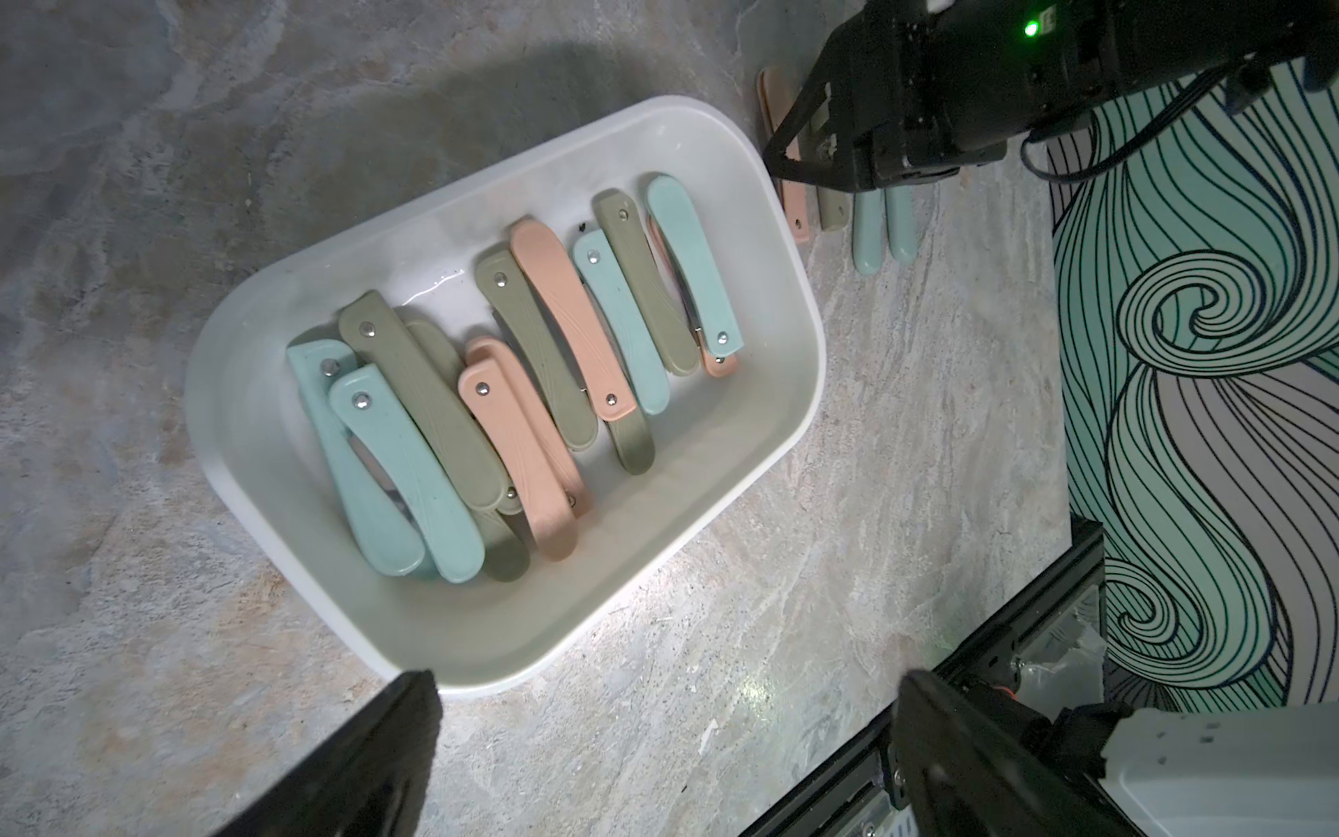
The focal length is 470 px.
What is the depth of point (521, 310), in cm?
22.9
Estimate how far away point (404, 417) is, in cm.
19.7
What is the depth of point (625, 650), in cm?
28.1
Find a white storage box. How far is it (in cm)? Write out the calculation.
Pixel: (481, 632)
Edges: (254, 538), (807, 285)
Size in pixels = sqrt((807 - 254)**2 + (538 - 285)**2) = 608 px
True size ~ 24.6 cm
Depth = focal length * true size / size in pixels = 470 * 24.6 / 608 = 19.0 cm
